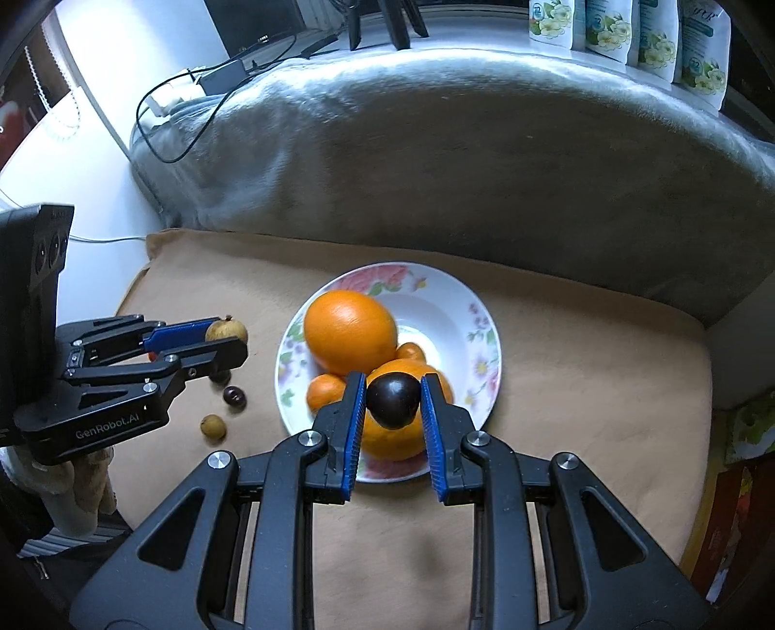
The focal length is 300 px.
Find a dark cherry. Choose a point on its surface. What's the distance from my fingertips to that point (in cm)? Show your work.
Where the fingertips would meet: pixel (393, 388), depth: about 12.9 cm
Dark cherry: pixel (392, 401), depth: about 11.3 cm
Forward = object depth - fingertip depth = 11.3 - 12.9 = -1.6 cm
Right of the fingertips: about 0.0 cm
Down from the fingertips: about 0.1 cm
Straight-line distance = sqrt(forward^2 + right^2 + down^2) = sqrt((-1.6)^2 + 0.0^2 + 0.1^2) = 1.6 cm
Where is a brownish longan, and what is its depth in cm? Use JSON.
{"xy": [227, 331], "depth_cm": 16.0}
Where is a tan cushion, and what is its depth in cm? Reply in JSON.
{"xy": [581, 387], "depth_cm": 19.8}
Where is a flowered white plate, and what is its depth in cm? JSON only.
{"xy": [464, 315], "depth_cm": 23.2}
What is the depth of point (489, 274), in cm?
25.7
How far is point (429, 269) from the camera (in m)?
0.25
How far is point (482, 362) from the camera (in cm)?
20.9
